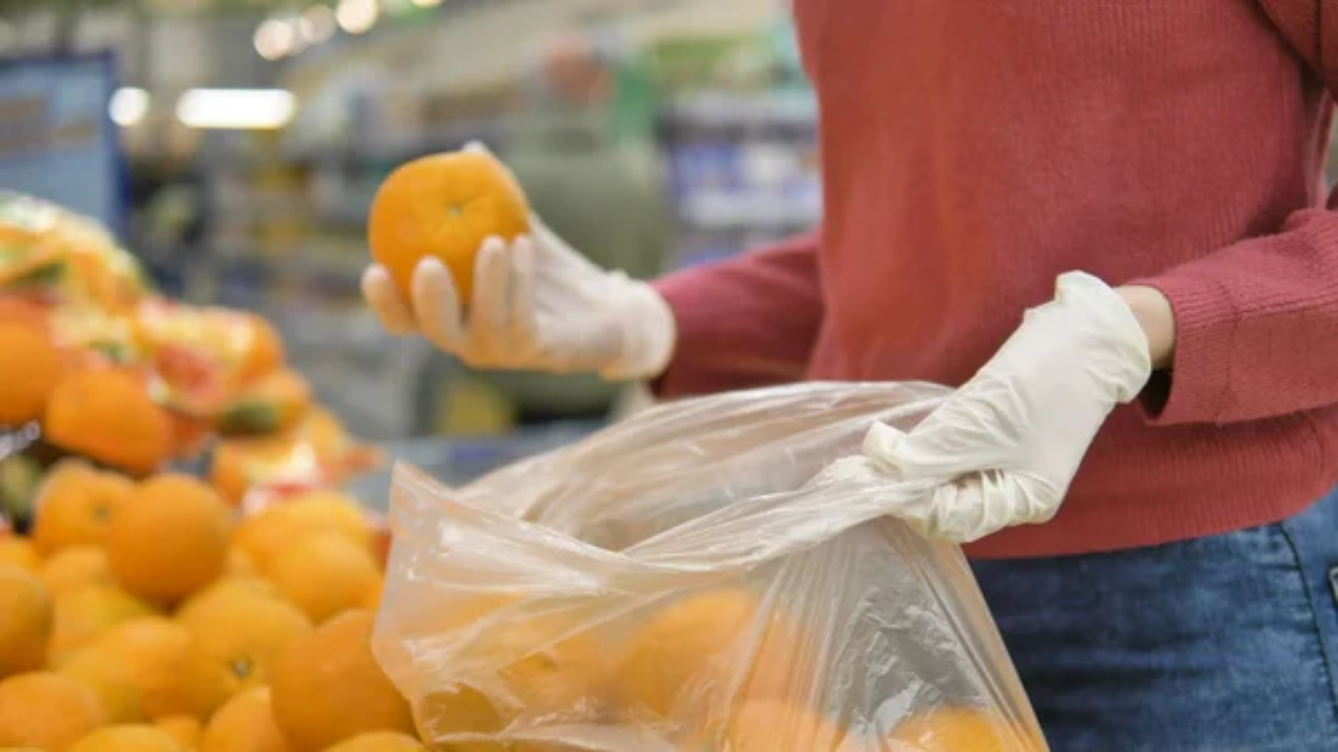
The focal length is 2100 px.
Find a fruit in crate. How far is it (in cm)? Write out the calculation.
Position in the image: (161, 668)
Opposite edges: (97, 639), (230, 695)
Size in the image = √((230 - 97)² + (695 - 639)²) = 144 px
True size ≈ 7.2 cm
Depth = focal length × true size / size in the image = 2100 × 7.2 / 144 = 105.0 cm
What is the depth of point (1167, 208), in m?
0.982
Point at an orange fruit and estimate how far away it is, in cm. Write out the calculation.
Position in the image: (708, 652)
Opposite edges: (621, 670), (792, 634)
Size in the image = √((792 - 621)² + (670 - 634)²) = 175 px
True size ≈ 7.4 cm
Depth = focal length × true size / size in the image = 2100 × 7.4 / 175 = 88.8 cm
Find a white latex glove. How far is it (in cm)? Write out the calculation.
Position in the image: (534, 311)
Opposite edges: (362, 288), (674, 329)
Size in the image = √((674 - 362)² + (329 - 288)²) = 315 px
True size ≈ 17.0 cm
Depth = focal length × true size / size in the image = 2100 × 17.0 / 315 = 113.3 cm
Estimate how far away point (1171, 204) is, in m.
0.981
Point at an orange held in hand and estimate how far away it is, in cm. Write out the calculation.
Position in the image: (444, 215)
Opposite edges: (373, 246), (516, 184)
Size in the image = √((516 - 373)² + (246 - 184)²) = 156 px
True size ≈ 7.8 cm
Depth = focal length × true size / size in the image = 2100 × 7.8 / 156 = 105.0 cm
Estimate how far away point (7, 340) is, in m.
1.328
